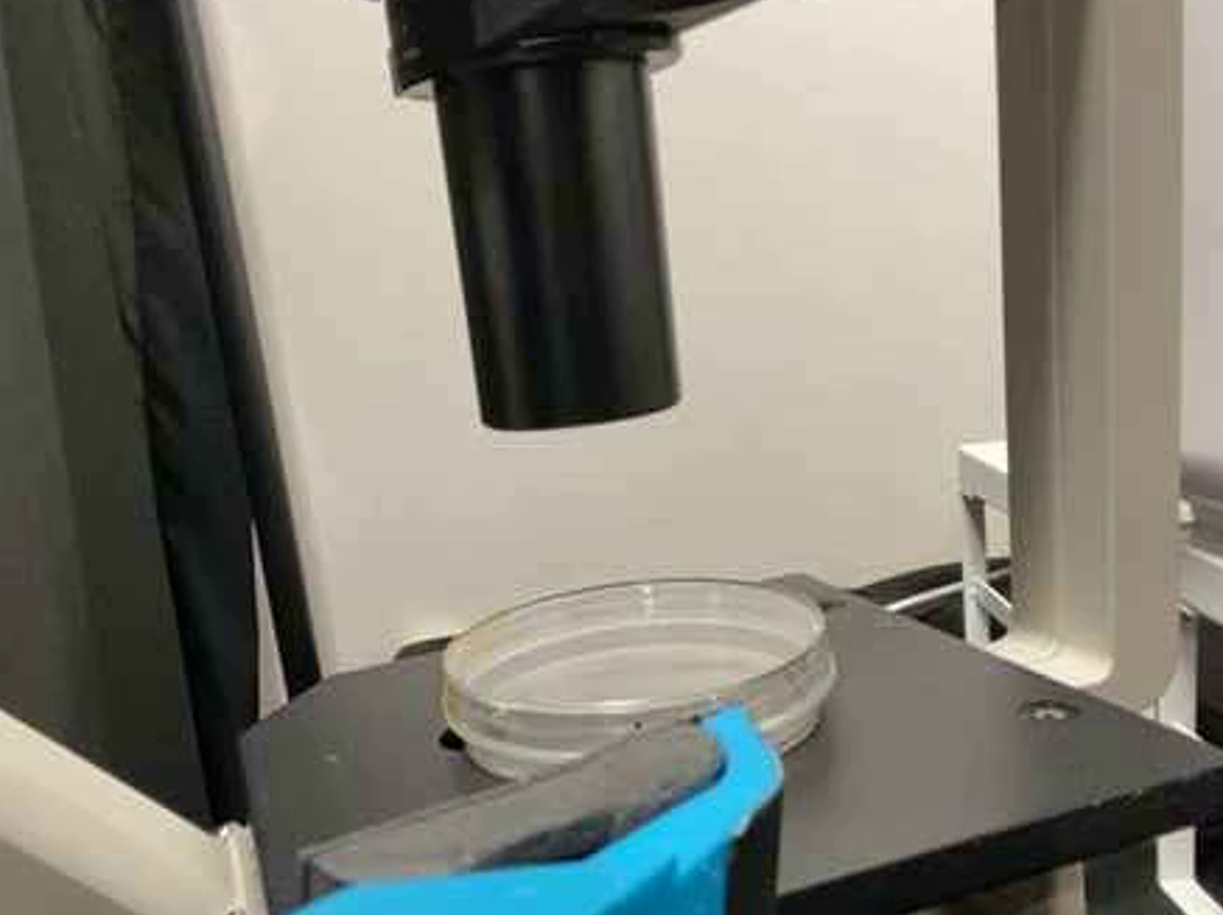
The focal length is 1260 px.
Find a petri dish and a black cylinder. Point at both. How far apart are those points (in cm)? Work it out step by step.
Petri dish: pixel (577, 670), depth ≈ 29.4 cm
Black cylinder: pixel (547, 138), depth ≈ 24.0 cm
Gap in the image plane ≈ 10.5 cm
Depth gap = 29.4 − 24.0 = 5.4 cm
Straight-line distance = √(gap in the image plane² + depth gap²) = √(10.5² + 5.4²) = 11.8 cm
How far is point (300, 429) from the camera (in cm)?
102.4
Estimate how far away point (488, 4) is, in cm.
22.1
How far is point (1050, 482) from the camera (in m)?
0.33
